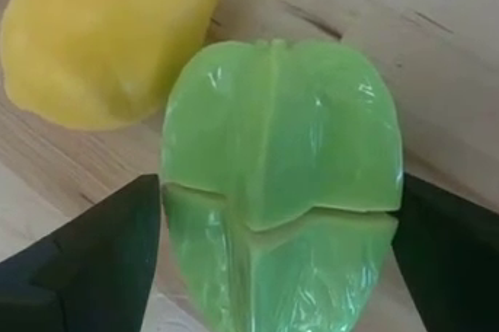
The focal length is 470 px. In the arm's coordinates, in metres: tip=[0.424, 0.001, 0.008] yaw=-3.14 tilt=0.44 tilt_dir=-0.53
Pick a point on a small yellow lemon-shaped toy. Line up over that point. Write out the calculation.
Small yellow lemon-shaped toy: at (104, 34)
Where the gripper would land: (275, 188)
Offset right in the picture ≈ -0.032 m
Offset up in the picture ≈ 0.036 m
Picture right, in the arm's axes = (cos(yaw), sin(yaw)) = (cos(-3.14), sin(-3.14)) = (-1.000, -0.002)
Picture up, in the arm's axes = (-sin(yaw), cos(yaw)) = (0.002, -1.000)
Move = offset right × picture right + offset up × picture up = -0.032 × (-1.000, -0.002) + 0.036 × (0.002, -1.000) = (0.032, -0.036) m
Target = tip + move = (0.424, 0.001) + (0.032, -0.036) = (0.456, -0.035) m
Length of the move = √(0.032² + (-0.036)²) = 0.048 m
Lined up before the move (within 0.02 m)? 0.048 ≥ 0.02, so no
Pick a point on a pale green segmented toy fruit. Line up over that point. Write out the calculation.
Pale green segmented toy fruit: at (280, 187)
Where the gripper would land: (275, 188)
Offset right in the picture ≈ 0.007 m
Offset up in the picture ≈ 0.008 m
Picture right, in the arm's axes = (cos(yaw), sin(yaw)) = (cos(-3.14), sin(-3.14)) = (-1.000, -0.002)
Picture up, in the arm's axes = (-sin(yaw), cos(yaw)) = (0.002, -1.000)
Move = offset right × picture right + offset up × picture up = 0.007 × (-1.000, -0.002) + 0.008 × (0.002, -1.000) = (-0.007, -0.008) m
Target = tip + move = (0.424, 0.001) + (-0.007, -0.008) = (0.417, -0.007) m
Length of the move = √((-0.007)² + (-0.008)²) = 0.011 m
Lined up before the move (within 0.02 m)? 0.011 < 0.02, so yes
